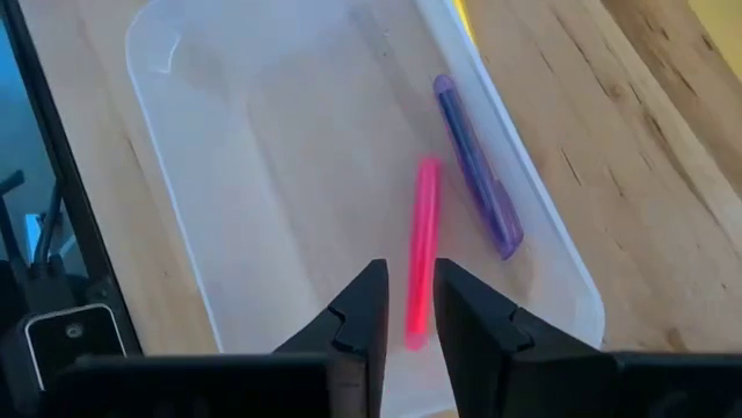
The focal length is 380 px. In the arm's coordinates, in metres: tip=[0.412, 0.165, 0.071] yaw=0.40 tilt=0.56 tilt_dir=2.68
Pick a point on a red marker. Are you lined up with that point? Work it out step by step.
Red marker: pixel (423, 244)
Where the gripper would land: (458, 258)
Gap right in the picture ~ -0.014 m
Gap up in the picture ~ 0.007 m
Picture right, in the arm's axes = (cos(yaw), sin(yaw)) = (cos(0.40), sin(0.40)) = (0.921, 0.389)
Picture up, in the arm's axes = (-sin(yaw), cos(yaw)) = (-0.389, 0.921)
Move = gap right * picture right + gap up * picture up = -0.014 * (0.921, 0.389) + 0.007 * (-0.389, 0.921) = (-0.016, 0.001) m
New position = tip + move = (0.412, 0.165) + (-0.016, 0.001) = (0.396, 0.166) m
Distance to move = sqrt((-0.016)**2 + 0.001**2) = 0.016 m
Lined up (within 0.02 m)? 0.016 < 0.02, so yes
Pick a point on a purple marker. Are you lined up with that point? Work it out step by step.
Purple marker: pixel (490, 196)
Where the gripper would land: (458, 258)
Gap right in the picture ~ 0.016 m
Gap up in the picture ~ 0.029 m
Picture right, in the arm's axes = (cos(yaw), sin(yaw)) = (cos(0.40), sin(0.40)) = (0.921, 0.389)
Picture up, in the arm's axes = (-sin(yaw), cos(yaw)) = (-0.389, 0.921)
Move = gap right * picture right + gap up * picture up = 0.016 * (0.921, 0.389) + 0.029 * (-0.389, 0.921) = (0.003, 0.033) m
New position = tip + move = (0.412, 0.165) + (0.003, 0.033) = (0.415, 0.198) m
Distance to move = sqrt(0.003**2 + 0.033**2) = 0.033 m
Lined up (within 0.02 m)? 0.033 >= 0.02, so no
